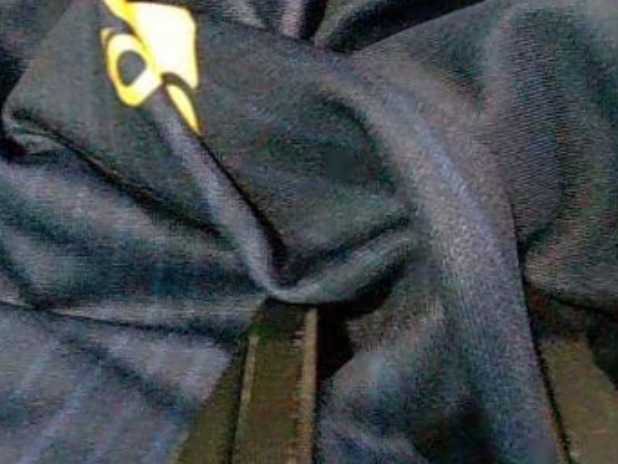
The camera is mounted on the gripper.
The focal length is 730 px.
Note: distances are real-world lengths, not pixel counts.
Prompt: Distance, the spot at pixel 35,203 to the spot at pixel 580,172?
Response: about 7.5 centimeters

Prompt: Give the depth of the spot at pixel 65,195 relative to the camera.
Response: about 10.6 centimeters

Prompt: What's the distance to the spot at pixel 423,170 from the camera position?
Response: about 7.4 centimeters

